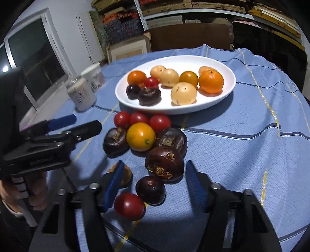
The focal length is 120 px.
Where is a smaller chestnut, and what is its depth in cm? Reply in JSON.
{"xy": [151, 190], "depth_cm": 10.2}
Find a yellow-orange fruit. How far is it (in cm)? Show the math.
Position in the image: (141, 136)
Opposite edges: (127, 130), (153, 144)
Apparent size = √((153 − 127)² + (144 − 130)²) = 30 px
Real size ≈ 3.7 cm
Depth = focal length × real size / apparent size = 120 × 3.7 / 30 = 14.8 cm
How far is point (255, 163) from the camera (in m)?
0.104
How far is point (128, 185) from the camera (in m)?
0.135
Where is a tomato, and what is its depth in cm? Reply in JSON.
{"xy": [128, 205], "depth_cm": 9.6}
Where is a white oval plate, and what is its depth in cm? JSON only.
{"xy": [174, 112], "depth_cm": 15.8}
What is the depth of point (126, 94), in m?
0.228
